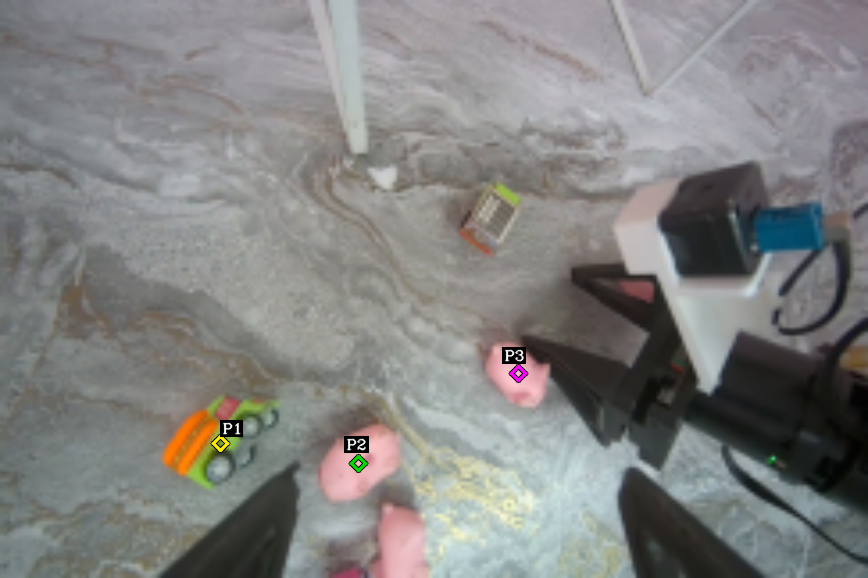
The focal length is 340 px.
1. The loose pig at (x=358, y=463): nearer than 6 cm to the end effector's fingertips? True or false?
False.
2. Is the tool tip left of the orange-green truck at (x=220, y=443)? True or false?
False.
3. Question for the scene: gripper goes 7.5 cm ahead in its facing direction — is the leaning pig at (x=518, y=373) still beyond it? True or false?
True.
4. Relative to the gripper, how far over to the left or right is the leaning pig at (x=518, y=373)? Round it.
4 cm right.
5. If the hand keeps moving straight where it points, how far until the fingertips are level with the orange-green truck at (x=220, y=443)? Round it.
6 cm.
